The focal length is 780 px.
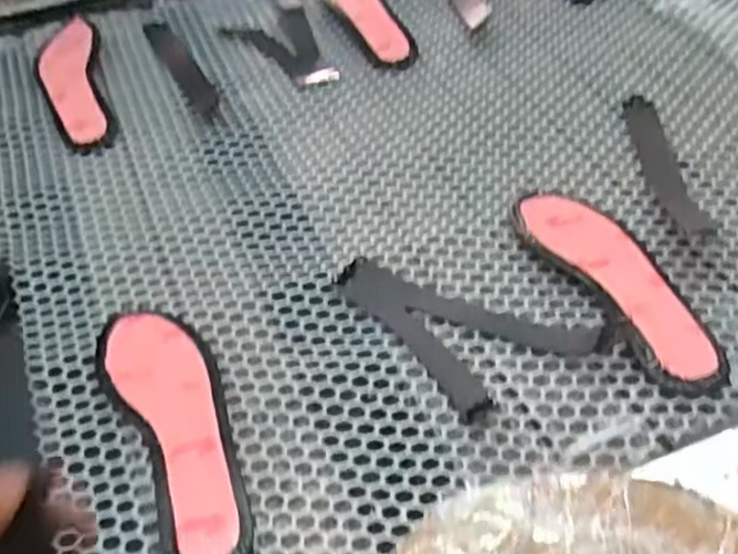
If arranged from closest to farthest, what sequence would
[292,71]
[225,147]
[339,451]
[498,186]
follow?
[339,451], [498,186], [225,147], [292,71]

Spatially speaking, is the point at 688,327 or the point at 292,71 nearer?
the point at 688,327

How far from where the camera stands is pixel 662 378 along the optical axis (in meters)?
0.51

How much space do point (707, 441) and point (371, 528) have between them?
21.3 cm

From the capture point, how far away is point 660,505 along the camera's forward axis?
348 millimetres

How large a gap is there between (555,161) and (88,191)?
43.6 centimetres

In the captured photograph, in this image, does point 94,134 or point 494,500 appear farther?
point 94,134

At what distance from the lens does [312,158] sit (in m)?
0.75

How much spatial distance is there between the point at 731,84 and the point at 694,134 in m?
0.10

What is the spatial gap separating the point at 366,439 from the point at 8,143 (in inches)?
20.72

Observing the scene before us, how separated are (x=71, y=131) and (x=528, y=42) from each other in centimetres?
48.7

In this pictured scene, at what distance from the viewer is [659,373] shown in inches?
20.01

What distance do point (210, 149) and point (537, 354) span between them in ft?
1.30

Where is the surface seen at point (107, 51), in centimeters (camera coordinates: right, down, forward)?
(-29.6, -25.3, 91.1)

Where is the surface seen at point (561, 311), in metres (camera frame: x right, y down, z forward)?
(0.144, 0.026, 0.581)

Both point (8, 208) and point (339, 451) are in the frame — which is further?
point (8, 208)

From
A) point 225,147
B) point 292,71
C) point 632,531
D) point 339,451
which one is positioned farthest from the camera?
point 292,71

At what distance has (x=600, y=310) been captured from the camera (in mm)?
572

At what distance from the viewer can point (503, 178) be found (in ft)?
2.33

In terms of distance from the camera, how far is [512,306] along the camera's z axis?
0.59 metres

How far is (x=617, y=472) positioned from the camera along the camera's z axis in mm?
477

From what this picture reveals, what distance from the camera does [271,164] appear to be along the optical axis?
75.1cm

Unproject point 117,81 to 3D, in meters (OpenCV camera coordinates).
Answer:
(-0.272, -0.209, 0.865)
